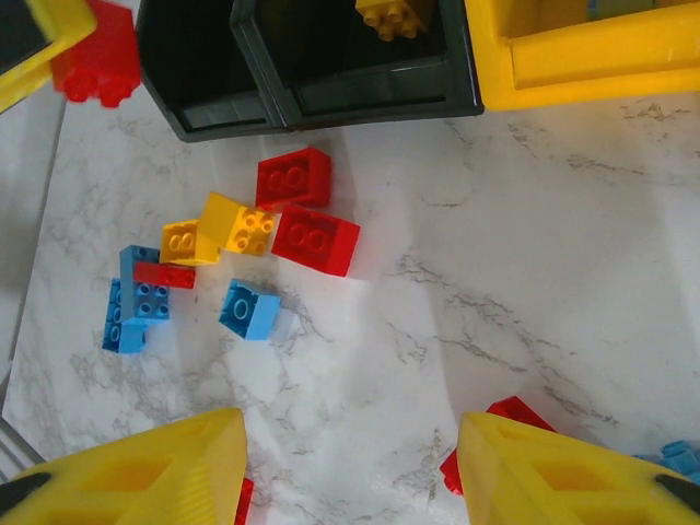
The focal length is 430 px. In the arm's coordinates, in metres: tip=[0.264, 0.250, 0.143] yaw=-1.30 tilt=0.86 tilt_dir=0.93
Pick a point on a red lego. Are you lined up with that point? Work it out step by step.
Red lego: at (298, 177)
Spot straight below the gripper: (518, 394)
Error right in the image ≈ -0.120 m
Error up in the image ≈ 0.129 m
Image right, in the arm's axes = (cos(yaw), sin(yaw)) = (cos(-1.30), sin(-1.30)) = (0.267, -0.964)
Image up, in the arm's axes = (-sin(yaw), cos(yaw)) = (0.964, 0.267)
Move = error right × image right + error up × image up = -0.120 × (0.267, -0.964) + 0.129 × (0.964, 0.267) = (0.092, 0.150) m
Target = tip + move = (0.264, 0.250) + (0.092, 0.150) = (0.356, 0.400) m
Length of the move = √(0.092² + 0.150²) = 0.176 m
Lined up (within 0.02 m)? 0.176 ≥ 0.02, so no
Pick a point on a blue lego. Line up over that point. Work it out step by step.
Blue lego: at (252, 306)
Spot straight below the gripper: (518, 394)
Error right in the image ≈ -0.155 m
Error up in the image ≈ 0.049 m
Image right, in the arm's axes = (cos(yaw), sin(yaw)) = (cos(-1.30), sin(-1.30)) = (0.267, -0.964)
Image up, in the arm's axes = (-sin(yaw), cos(yaw)) = (0.964, 0.267)
Move = error right × image right + error up × image up = -0.155 × (0.267, -0.964) + 0.049 × (0.964, 0.267) = (0.006, 0.163) m
Target = tip + move = (0.264, 0.250) + (0.006, 0.163) = (0.270, 0.413) m
Length of the move = √(0.006² + 0.163²) = 0.163 m
Lined up to begin with (within 0.02 m)? 0.163 ≥ 0.02, so no
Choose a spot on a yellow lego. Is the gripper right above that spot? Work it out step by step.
Yellow lego: at (238, 229)
Spot straight below the gripper: (518, 394)
Error right in the image ≈ -0.163 m
Error up in the image ≈ 0.100 m
Image right, in the arm's axes = (cos(yaw), sin(yaw)) = (cos(-1.30), sin(-1.30)) = (0.267, -0.964)
Image up, in the arm's axes = (-sin(yaw), cos(yaw)) = (0.964, 0.267)
Move = error right × image right + error up × image up = -0.163 × (0.267, -0.964) + 0.100 × (0.964, 0.267) = (0.053, 0.184) m
Target = tip + move = (0.264, 0.250) + (0.053, 0.184) = (0.317, 0.434) m
Length of the move = √(0.053² + 0.184²) = 0.191 m
Lined up (within 0.02 m)? 0.191 ≥ 0.02, so no
